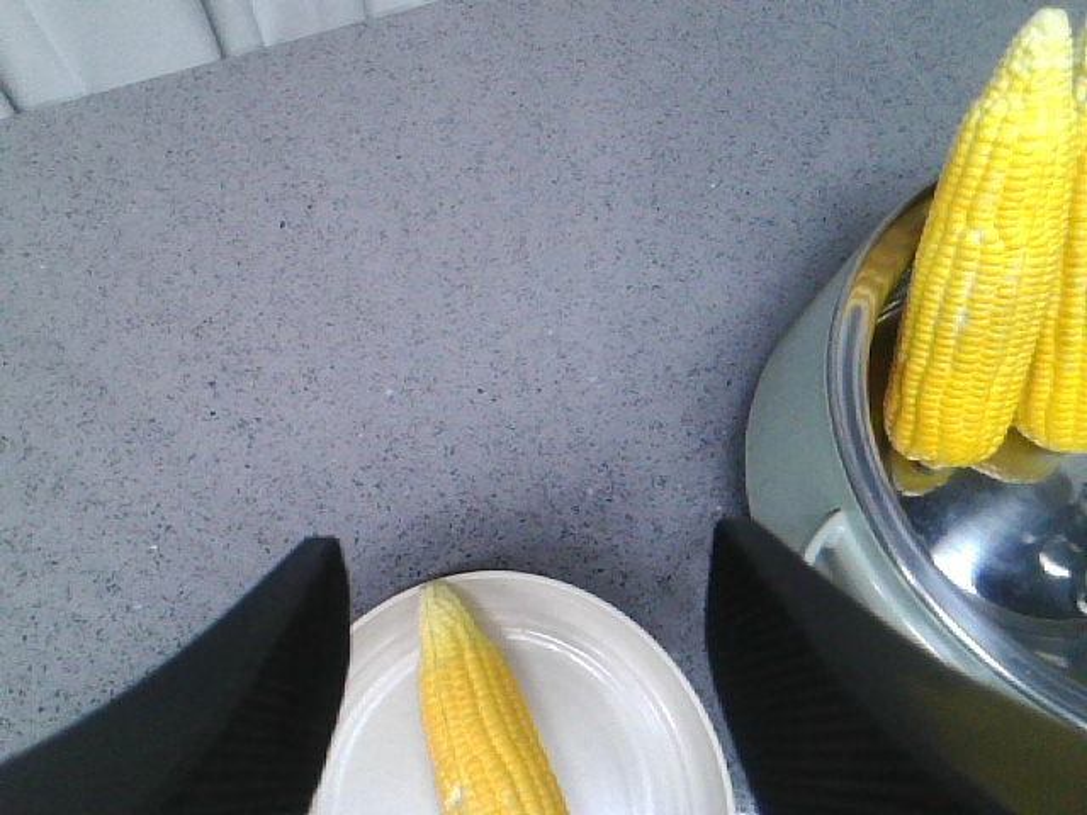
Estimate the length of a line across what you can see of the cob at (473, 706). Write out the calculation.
Actual size ≈ 4.1 cm
Endpoints: (424, 723), (519, 692)
Apparent size = √((519 - 424)² + (723 - 692)²) = 100 px
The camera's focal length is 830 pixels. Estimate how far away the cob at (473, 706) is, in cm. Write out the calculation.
Depth = focal length × actual size / apparent size = 830 × 4.1 / 100 = 34.0 cm
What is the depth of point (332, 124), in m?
0.513
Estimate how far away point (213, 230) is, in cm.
48.3
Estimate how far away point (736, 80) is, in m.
0.530
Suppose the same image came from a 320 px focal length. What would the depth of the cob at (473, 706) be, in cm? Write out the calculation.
Depth = focal length × actual size / apparent size = 320 × 4.1 / 100 = 13.1 cm
